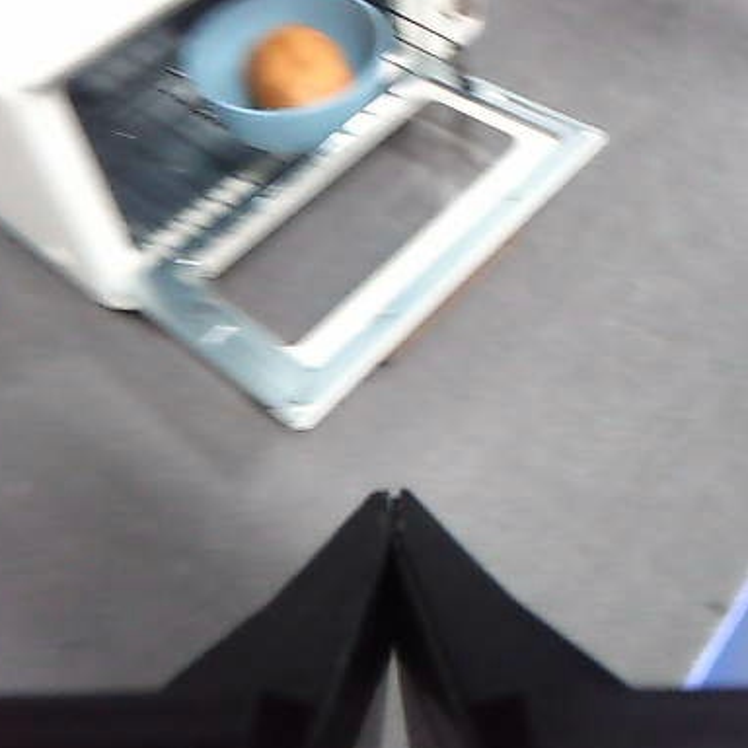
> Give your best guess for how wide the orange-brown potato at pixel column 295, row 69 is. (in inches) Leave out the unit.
2.5
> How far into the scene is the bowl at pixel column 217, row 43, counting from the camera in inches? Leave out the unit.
22.0
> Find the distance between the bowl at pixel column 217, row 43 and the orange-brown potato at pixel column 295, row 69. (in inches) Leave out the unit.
2.1
